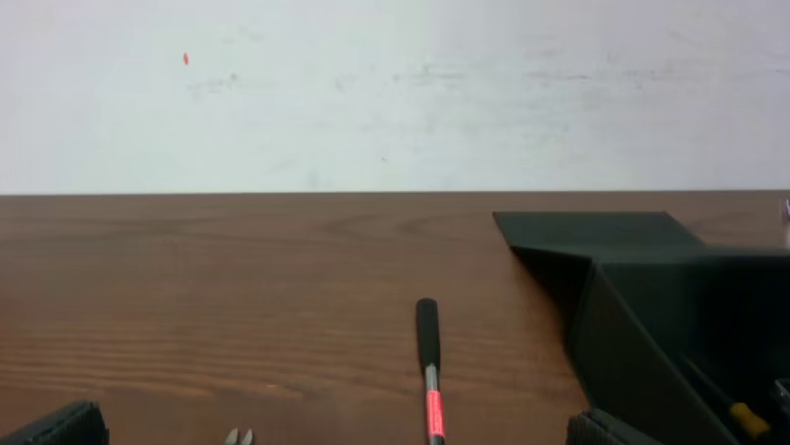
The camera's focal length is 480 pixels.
Which side of the image, left or right, is nearer to the screwdriver at (754, 425)? Format: JSON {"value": "right"}
Shifting the gripper to the camera's right: is that moving closer to the screwdriver at (754, 425)? Format: JSON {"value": "yes"}
